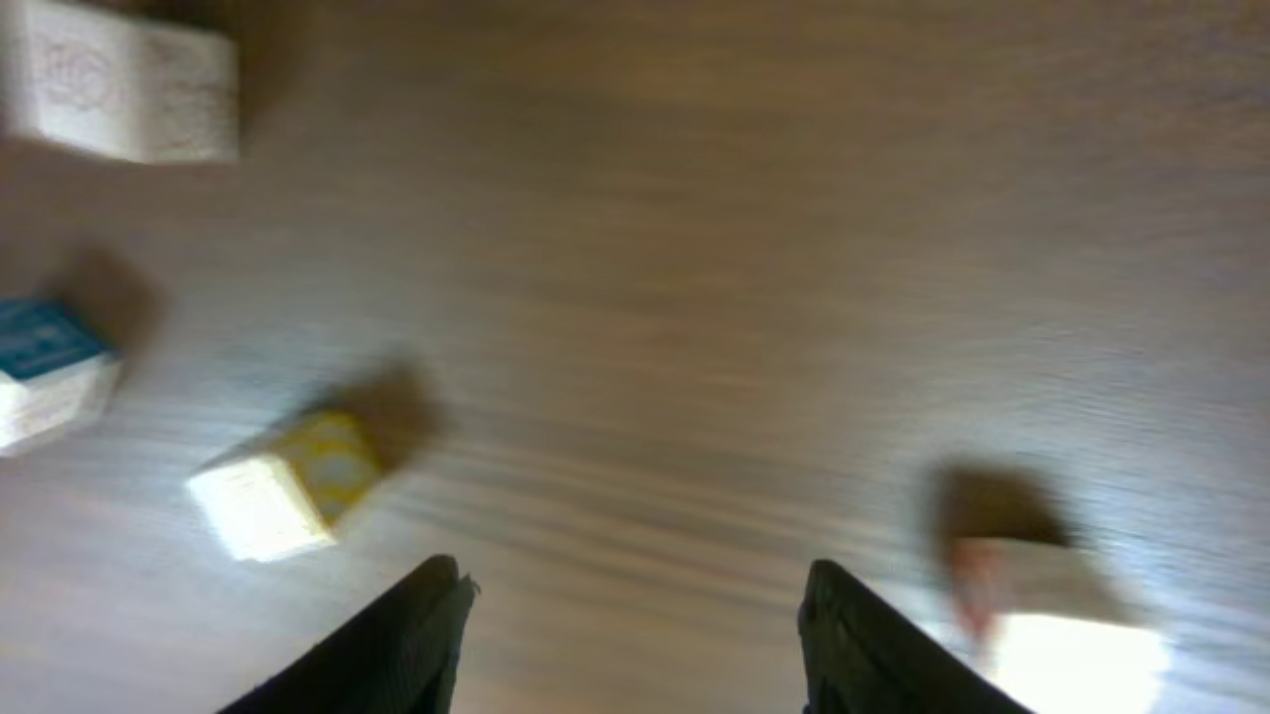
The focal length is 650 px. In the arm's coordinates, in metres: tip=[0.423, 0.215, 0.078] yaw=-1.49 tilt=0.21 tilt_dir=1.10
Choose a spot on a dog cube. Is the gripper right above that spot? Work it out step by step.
Dog cube: at (60, 365)
Where the gripper would land: (688, 387)
Error right in the image ≈ -0.191 m
Error up in the image ≈ -0.003 m
Image right, in the arm's axes = (cos(yaw), sin(yaw)) = (cos(-1.49), sin(-1.49)) = (0.081, -0.997)
Image up, in the arm's axes = (-sin(yaw), cos(yaw)) = (0.997, 0.081)
Move = error right × image right + error up × image up = -0.191 × (0.081, -0.997) + (-0.003) × (0.997, 0.081) = (-0.018, 0.190) m
Target = tip + move = (0.423, 0.215) + (-0.018, 0.190) = (0.405, 0.405) m
Distance to move = √((-0.018)² + 0.190²) = 0.191 m
Lined up (within 0.02 m)? 0.191 ≥ 0.02, so no
